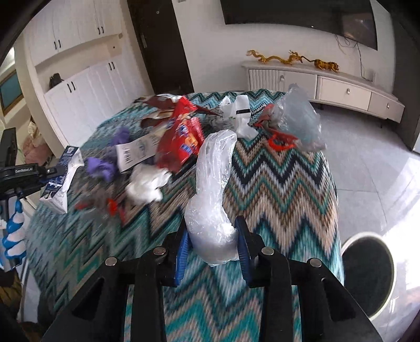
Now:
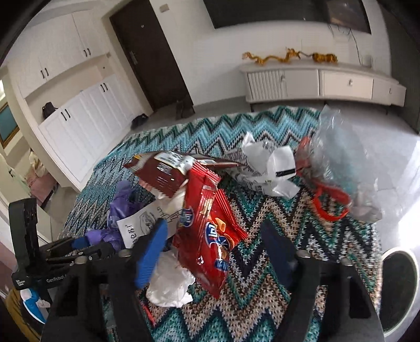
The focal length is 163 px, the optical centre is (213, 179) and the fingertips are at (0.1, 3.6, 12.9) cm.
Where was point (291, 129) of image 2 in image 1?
[266, 104]
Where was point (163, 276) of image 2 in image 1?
[143, 172]
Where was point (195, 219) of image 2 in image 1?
[175, 124]
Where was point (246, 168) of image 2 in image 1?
[220, 117]
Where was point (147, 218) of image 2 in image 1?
[141, 143]
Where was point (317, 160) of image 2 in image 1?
[276, 115]
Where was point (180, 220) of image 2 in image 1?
[165, 129]
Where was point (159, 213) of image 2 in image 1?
[151, 139]
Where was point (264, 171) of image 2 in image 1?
[229, 113]
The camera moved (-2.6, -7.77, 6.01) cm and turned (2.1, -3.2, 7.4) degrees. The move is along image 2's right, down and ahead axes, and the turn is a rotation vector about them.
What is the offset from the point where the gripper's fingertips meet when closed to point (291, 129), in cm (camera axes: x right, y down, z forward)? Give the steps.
Match in image 1: (266, 104)
Lens distortion: too large to triangulate
Estimated depth ~ 24.9 cm
Right of the camera ~ 13.6 cm
Down from the camera ~ -8.6 cm
From the fingertips = (right, down, depth) - fingertips = (13.6, -8.6, 24.9) - (0.1, 3.6, 12.9) = (13.5, -12.2, 12.0) cm
Between the fingers? no
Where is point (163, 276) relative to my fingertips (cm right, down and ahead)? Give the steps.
Match in image 1: (143, 172)
Lens distortion: too large to triangulate
Estimated depth ~ 12.2 cm
Right of the camera ~ -4.4 cm
Down from the camera ~ 8.7 cm
From the fingertips = (right, down, depth) - fingertips = (-4.4, 8.7, 12.2) - (0.1, 3.6, 12.9) = (-4.5, 5.1, -0.7) cm
Between the fingers? no
